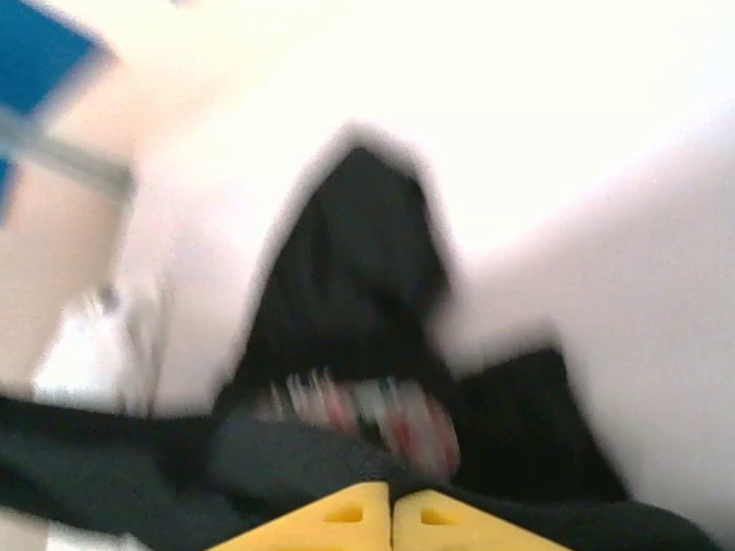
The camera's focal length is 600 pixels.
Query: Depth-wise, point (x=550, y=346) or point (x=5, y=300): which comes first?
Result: point (x=550, y=346)
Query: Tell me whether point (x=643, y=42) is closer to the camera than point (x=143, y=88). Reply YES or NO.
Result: YES
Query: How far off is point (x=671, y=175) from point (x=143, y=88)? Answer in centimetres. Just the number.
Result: 65
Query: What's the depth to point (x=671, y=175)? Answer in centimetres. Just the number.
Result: 32
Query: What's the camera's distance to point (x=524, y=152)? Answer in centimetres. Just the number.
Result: 40
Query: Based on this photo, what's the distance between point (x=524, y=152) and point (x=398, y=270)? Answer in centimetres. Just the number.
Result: 12
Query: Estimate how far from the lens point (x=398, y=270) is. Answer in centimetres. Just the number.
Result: 42
